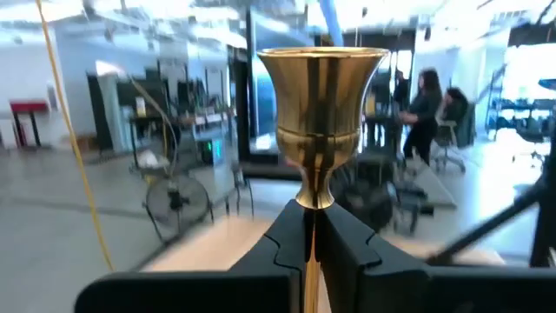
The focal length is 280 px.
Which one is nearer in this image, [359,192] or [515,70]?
[359,192]

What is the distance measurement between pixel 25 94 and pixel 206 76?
9.434 ft

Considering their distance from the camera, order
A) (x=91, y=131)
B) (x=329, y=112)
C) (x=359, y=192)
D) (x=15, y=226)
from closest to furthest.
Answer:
(x=329, y=112)
(x=359, y=192)
(x=15, y=226)
(x=91, y=131)

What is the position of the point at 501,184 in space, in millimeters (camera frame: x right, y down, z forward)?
(2856, 325, 3590)

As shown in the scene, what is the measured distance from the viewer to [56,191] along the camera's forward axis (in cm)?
362.3

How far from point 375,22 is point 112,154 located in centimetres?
478.5

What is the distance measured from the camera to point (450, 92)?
4160 millimetres

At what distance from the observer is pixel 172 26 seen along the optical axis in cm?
458.4

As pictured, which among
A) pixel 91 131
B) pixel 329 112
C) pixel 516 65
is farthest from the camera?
pixel 91 131

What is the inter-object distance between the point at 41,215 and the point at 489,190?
512.7 cm

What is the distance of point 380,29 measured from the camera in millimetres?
4472

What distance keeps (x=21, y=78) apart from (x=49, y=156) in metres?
1.368

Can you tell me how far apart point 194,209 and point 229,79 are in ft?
10.229

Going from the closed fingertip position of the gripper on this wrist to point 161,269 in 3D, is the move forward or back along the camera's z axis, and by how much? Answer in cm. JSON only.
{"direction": "forward", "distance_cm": 31.6}

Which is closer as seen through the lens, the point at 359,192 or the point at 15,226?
the point at 359,192

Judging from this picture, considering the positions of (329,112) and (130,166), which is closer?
(329,112)

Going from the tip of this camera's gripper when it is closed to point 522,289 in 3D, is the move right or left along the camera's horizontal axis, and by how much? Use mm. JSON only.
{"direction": "right", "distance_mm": 20}

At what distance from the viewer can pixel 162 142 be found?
449.3 cm

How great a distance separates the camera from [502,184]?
11.777 feet

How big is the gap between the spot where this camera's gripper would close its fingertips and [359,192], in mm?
393

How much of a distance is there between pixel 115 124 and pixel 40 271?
269.9 centimetres

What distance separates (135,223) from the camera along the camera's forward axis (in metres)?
2.815

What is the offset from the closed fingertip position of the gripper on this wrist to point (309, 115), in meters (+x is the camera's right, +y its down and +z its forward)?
(-0.001, -0.032, -0.025)

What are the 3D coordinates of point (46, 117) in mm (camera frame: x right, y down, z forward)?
(-3928, -700, 4673)

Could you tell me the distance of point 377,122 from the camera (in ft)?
11.710

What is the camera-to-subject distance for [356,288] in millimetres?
61

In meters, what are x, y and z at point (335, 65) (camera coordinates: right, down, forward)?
(0.015, -0.026, 0.078)
